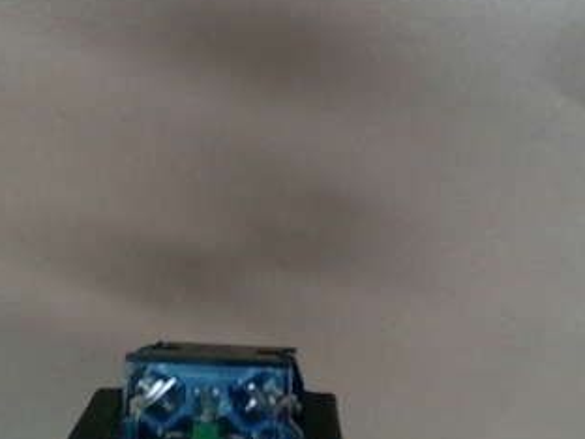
[request] What distance separates the surface at (250, 30) from the camera? Round it.
[reply] Approximately 24 cm.
[request] Compute the depth of the surface at (501, 342) in camera coordinates. Round it.
[reply] Approximately 28 cm.
[request] Give me the range from the camera to the surface at (565, 361). Round it.
[reply] Approximately 29 cm.
[request] the camera and the surface at (419, 415) less than 10 cm apart? (yes/no)
[reply] No.
[request] Where along the depth axis is the surface at (55, 70), counting from the camera? Round it.
[reply] Approximately 25 cm.
[request] how far away is the surface at (501, 342) from the surface at (250, 30)
Round it.
[reply] Approximately 15 cm.
[request] Give the depth of the surface at (479, 231) relative to the camera. Round it.
[reply] Approximately 27 cm.
